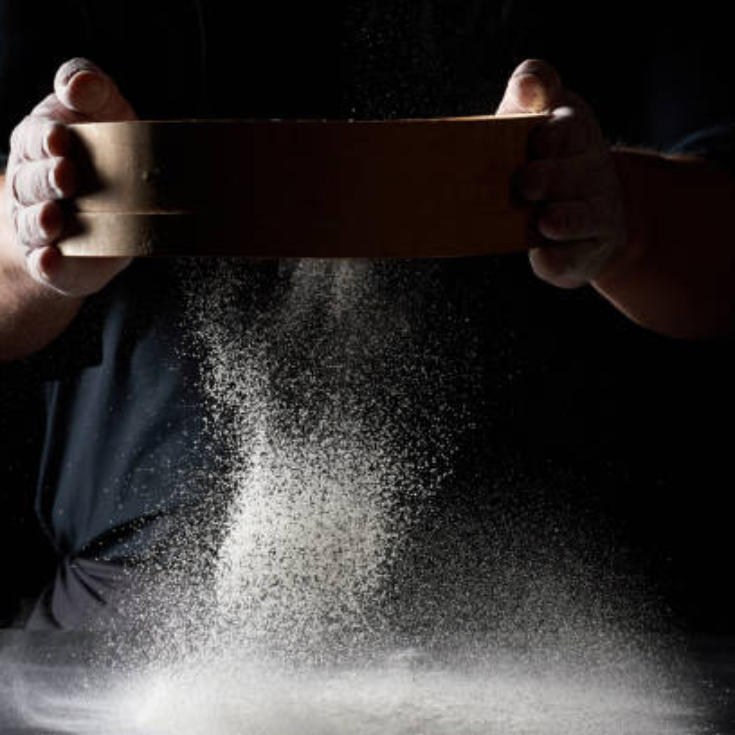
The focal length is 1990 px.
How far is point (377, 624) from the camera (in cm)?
148.8
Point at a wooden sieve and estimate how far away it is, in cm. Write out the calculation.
Location: (301, 188)
Edges: (71, 202), (510, 184)
Size in the image = √((510 − 71)² + (202 − 184)²) = 439 px
True size ≈ 24.5 cm
Distance = focal length × true size ÷ size in the image = 1990 × 24.5 ÷ 439 = 111.1 cm
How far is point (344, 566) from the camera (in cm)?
150.0
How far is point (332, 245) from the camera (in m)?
1.104
